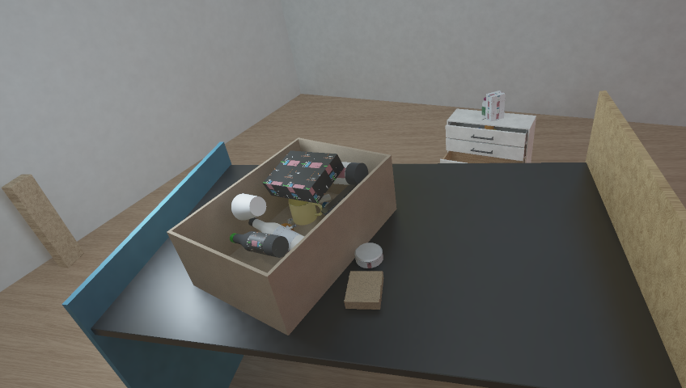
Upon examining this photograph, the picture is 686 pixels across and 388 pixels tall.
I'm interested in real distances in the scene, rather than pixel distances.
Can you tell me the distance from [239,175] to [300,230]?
21.48 inches

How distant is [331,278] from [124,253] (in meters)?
0.688

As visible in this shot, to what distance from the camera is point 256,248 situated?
3.886 feet

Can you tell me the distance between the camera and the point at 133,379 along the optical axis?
1.397 metres

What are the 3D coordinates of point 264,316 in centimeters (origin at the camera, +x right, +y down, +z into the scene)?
(-20.9, 32.9, 112.2)

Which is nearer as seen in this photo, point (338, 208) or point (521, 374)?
point (521, 374)

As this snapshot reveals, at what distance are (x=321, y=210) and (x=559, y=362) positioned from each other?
2.706ft

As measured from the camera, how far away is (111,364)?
4.322 feet

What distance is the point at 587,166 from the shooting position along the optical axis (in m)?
1.516

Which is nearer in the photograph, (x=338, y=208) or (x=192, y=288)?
(x=338, y=208)

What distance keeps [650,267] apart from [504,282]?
33.3 centimetres

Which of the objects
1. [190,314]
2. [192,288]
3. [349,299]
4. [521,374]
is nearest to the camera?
[521,374]

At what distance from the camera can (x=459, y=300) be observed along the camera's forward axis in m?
1.113

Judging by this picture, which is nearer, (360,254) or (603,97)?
(360,254)

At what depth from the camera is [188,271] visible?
1.274 metres

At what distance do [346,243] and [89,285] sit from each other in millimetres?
765

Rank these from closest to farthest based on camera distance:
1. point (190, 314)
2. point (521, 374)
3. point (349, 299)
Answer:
point (521, 374) → point (349, 299) → point (190, 314)

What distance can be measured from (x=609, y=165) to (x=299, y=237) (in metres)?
0.979

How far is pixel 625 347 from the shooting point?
0.936m

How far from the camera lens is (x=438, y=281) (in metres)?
1.177

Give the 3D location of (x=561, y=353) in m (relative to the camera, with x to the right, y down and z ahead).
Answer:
(0.495, 0.362, 0.947)

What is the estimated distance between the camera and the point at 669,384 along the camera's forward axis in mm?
857

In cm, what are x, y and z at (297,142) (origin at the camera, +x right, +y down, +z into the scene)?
(-17.1, -19.2, 156.4)
